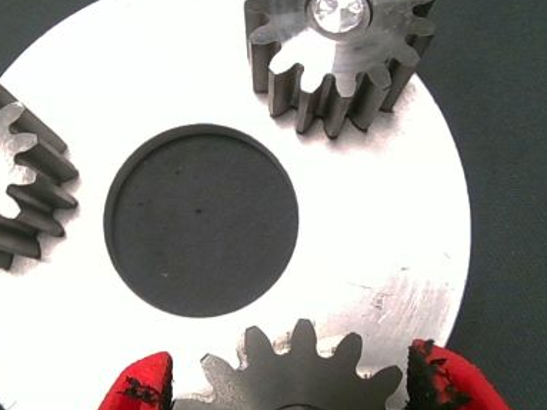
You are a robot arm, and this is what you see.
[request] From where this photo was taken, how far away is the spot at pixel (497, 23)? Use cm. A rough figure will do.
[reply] I'd estimate 16 cm.
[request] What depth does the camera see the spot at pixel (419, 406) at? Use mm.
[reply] Somewhere near 90 mm.
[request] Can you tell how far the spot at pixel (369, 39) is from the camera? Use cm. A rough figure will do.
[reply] I'd estimate 12 cm.
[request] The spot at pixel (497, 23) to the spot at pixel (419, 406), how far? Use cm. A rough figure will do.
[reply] I'd say 12 cm.
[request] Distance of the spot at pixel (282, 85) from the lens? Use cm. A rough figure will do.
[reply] Around 13 cm.
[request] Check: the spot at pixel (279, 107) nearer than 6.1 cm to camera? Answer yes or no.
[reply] No
